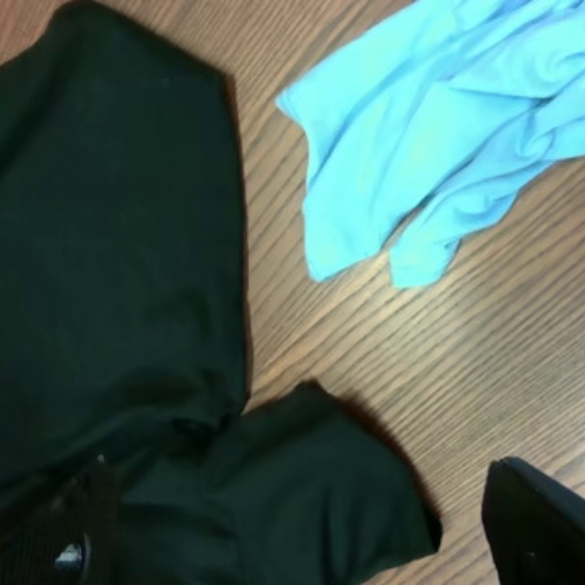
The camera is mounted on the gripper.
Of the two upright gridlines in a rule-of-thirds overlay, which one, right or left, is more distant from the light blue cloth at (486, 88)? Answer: left
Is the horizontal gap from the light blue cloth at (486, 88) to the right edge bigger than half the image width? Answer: no
